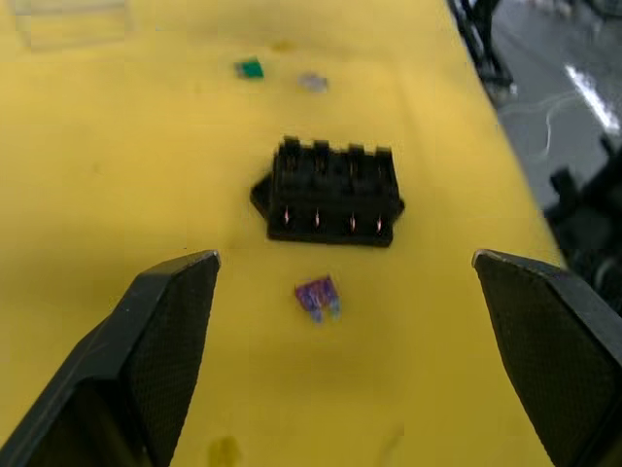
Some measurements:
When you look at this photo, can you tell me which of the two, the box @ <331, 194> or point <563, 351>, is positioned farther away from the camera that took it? The box @ <331, 194>
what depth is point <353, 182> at 19.4 cm
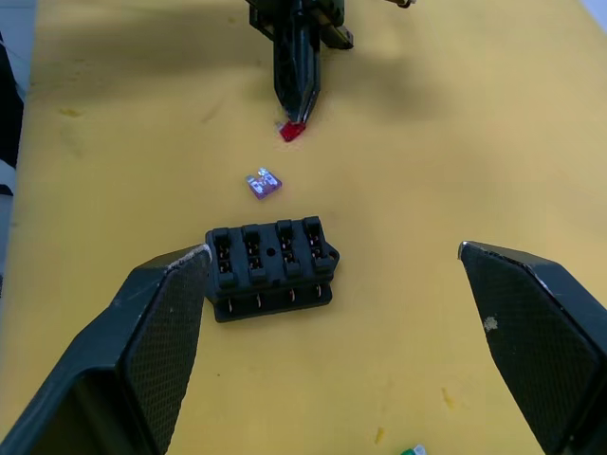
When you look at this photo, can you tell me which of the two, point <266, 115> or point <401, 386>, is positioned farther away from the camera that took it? Point <266, 115>
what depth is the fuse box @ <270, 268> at 18.8 cm
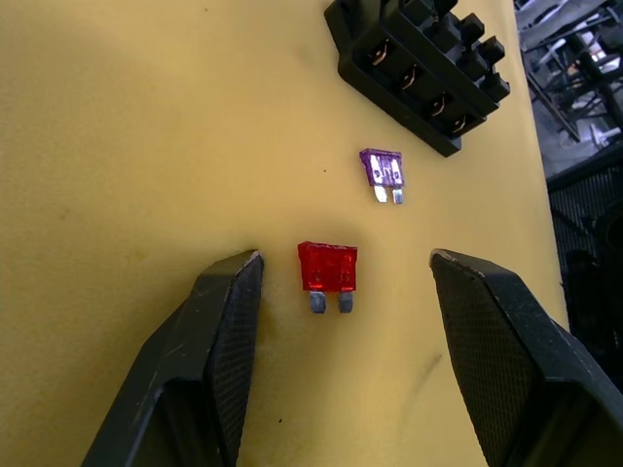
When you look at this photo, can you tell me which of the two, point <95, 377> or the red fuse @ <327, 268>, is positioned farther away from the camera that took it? The red fuse @ <327, 268>
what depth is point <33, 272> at 6.9 cm
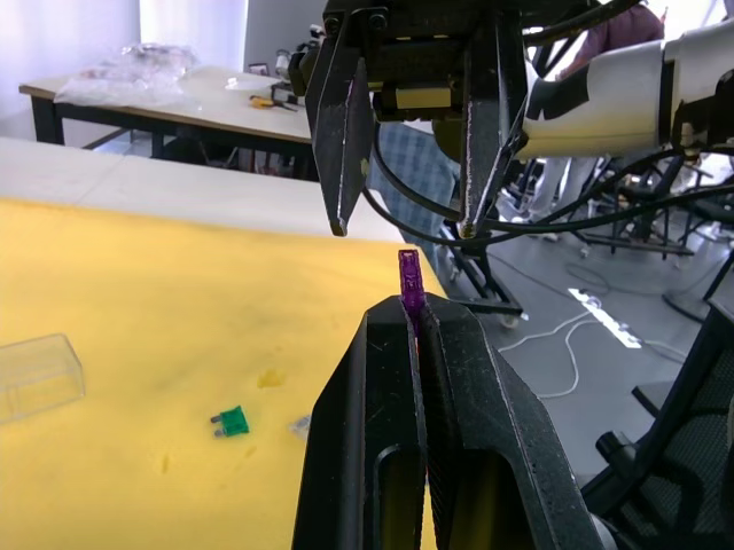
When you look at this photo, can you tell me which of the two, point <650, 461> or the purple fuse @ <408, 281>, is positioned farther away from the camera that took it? Point <650, 461>
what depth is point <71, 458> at 22.5 cm
